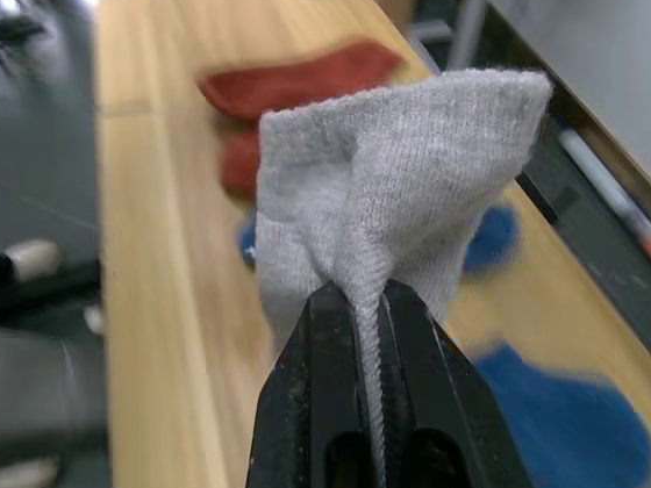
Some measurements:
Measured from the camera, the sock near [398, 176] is 0.086 meters away.
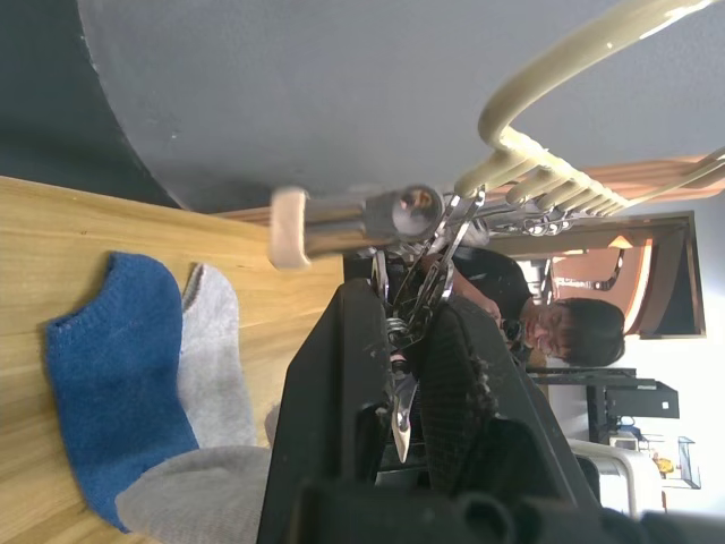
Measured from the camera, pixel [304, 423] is 0.063 meters away.
